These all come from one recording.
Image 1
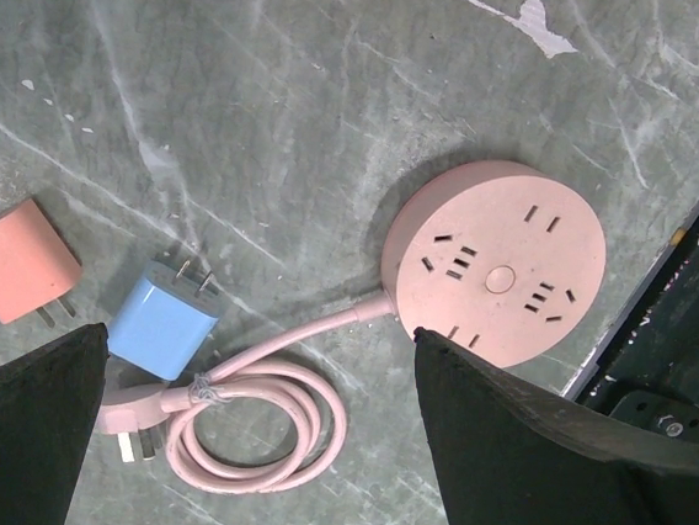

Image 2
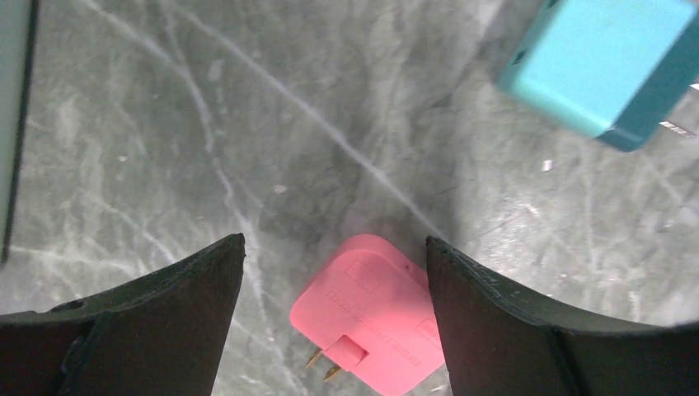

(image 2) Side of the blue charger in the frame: right.
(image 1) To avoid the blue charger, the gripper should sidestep right.
